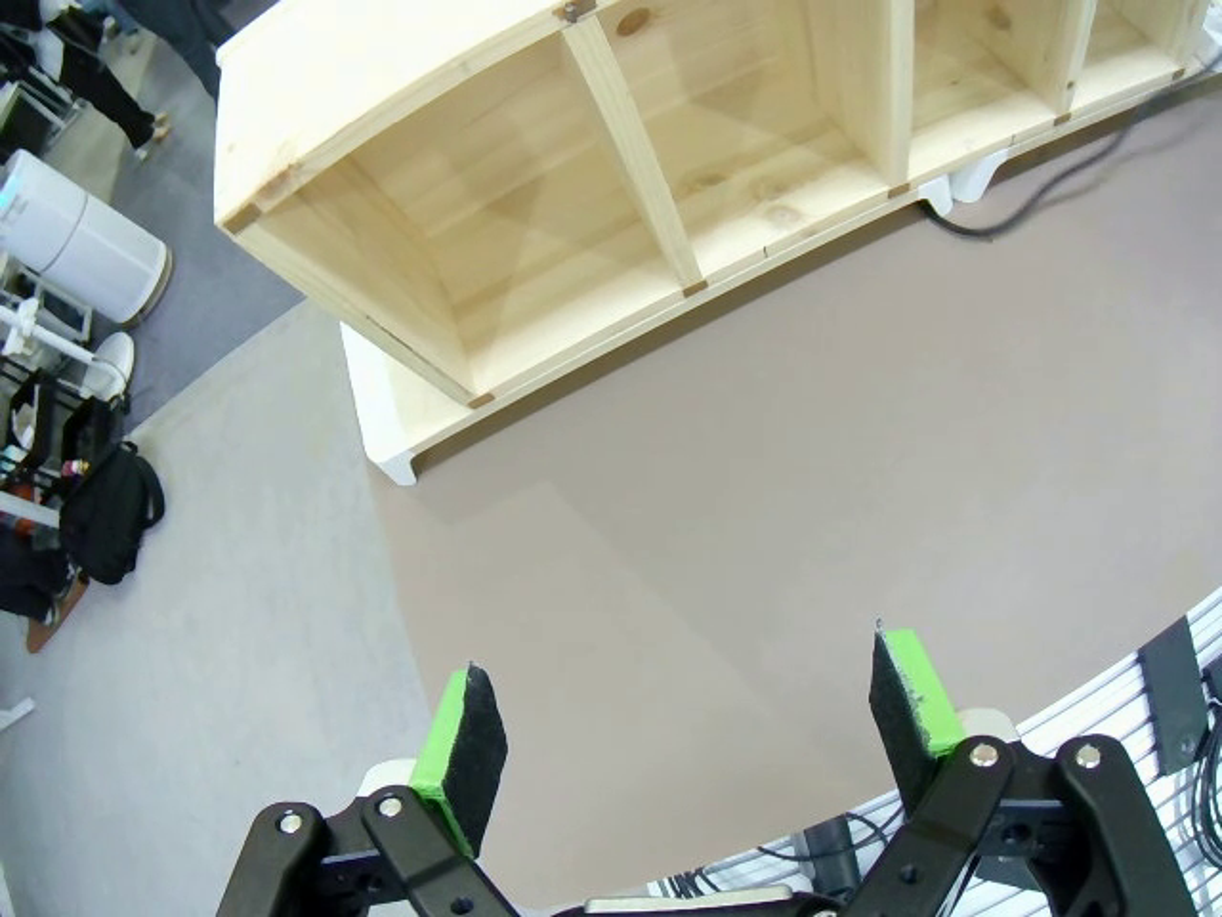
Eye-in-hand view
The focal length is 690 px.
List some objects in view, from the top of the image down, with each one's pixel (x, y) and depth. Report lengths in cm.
wooden cubby shelf: [499, 197]; 59.2 cm
white cylindrical air purifier: [79, 245]; 176.7 cm
black backpack: [104, 520]; 172.9 cm

